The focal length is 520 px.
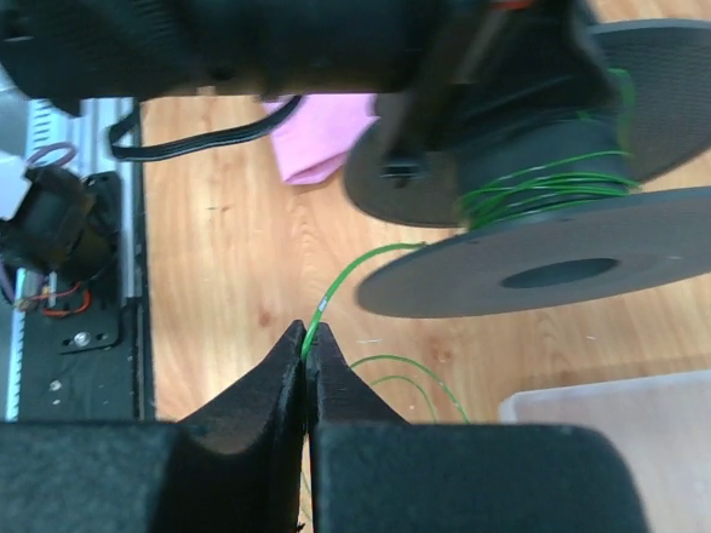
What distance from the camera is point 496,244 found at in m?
0.18

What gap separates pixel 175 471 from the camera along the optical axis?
3.5cm

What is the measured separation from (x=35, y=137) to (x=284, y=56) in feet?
1.98

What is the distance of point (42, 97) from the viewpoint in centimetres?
12.8

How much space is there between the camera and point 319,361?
0.361ft

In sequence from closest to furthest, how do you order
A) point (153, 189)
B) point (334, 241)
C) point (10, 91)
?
point (334, 241) < point (153, 189) < point (10, 91)

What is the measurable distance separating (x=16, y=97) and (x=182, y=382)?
0.43 metres

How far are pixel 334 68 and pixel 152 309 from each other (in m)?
0.45

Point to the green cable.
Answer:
(342, 278)

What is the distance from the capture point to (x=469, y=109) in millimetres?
174

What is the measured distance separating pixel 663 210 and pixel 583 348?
0.34 meters

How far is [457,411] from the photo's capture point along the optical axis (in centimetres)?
46.8

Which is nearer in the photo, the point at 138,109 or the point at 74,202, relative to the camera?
the point at 74,202

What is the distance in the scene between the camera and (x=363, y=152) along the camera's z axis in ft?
0.72

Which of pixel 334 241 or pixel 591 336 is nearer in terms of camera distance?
pixel 591 336

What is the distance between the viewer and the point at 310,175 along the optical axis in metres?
0.54

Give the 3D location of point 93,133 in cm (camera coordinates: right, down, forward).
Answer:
(-31.0, -15.7, 60.1)

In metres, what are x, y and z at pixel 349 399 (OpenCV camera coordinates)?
(-0.001, 0.023, 0.090)
